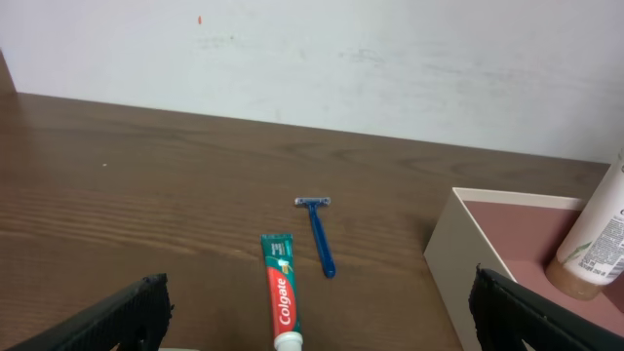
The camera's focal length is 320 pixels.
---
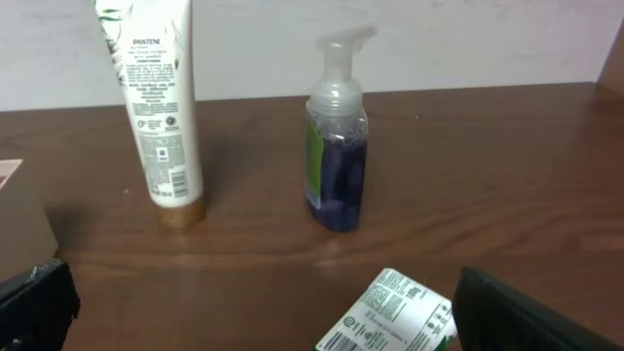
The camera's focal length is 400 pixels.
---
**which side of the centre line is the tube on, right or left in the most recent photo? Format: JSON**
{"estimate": "left"}

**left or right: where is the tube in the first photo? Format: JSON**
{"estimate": "right"}

